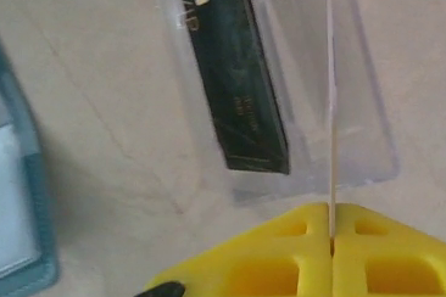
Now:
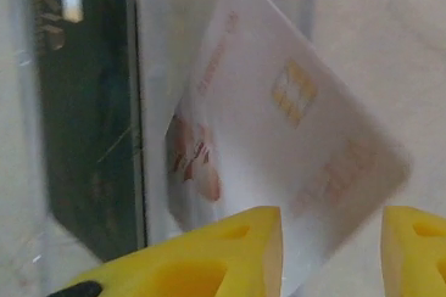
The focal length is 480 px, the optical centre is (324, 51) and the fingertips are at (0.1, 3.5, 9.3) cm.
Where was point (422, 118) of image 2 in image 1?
out of view
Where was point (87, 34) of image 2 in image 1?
[214, 7]
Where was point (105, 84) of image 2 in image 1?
[231, 35]
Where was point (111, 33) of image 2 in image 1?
out of view
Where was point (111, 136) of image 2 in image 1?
[243, 64]
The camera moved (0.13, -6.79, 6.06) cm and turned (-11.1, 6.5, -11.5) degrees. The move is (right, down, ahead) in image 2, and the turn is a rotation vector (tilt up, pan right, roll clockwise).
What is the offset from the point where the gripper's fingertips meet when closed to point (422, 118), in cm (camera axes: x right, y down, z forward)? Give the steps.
In image 1: out of view, so can't triangulate
Depth ≈ 18.2 cm
Right of the camera = (x - centre x) · depth / focal length = (422 - 324) · 18.2 / 480 = 3.7 cm
Down from the camera = (y - centre y) · depth / focal length = (118 - 51) · 18.2 / 480 = 2.5 cm
From the fingertips = (right, down, depth) - fingertips = (3.7, 2.5, 18.2) - (0.1, 3.5, 9.3) = (3.6, -1.0, 8.9) cm
Would closing now pinch that exact spot? no
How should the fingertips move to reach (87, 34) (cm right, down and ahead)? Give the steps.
In image 1: (214, 7)
Lens distortion: small
Without the rotation = (214, 7) rotated by (11.1, -6.5, 11.5) degrees = (171, -121)
Parallax in y = -121 - 34 = -155 px
Pixels from centre = -121 - 51 = -172 px
Depth = (focal length · move down - pixels from centre · move ahead) / parallax = (480 · (-6.79) - (-172) · 6.06) / (-155) = (-3259.2 - (-1042.32)) / (-155) = -2216.88 / (-155) = 14.3 cm
Right of the camera = (x - centre x) · depth / focal length = (87 - 324) · 14.3 / 480 = -7.1 cm
Down from the camera = (y - centre y) · depth / focal length = (34 - 51) · 14.3 / 480 = -0.5 cm
From the fingertips = (right, down, depth) - fingertips = (-7.1, -0.5, 14.3) - (0.1, 3.5, 9.3) = (-7.2, -4.0, 5.0) cm
Would closing now pinch that exact spot? no
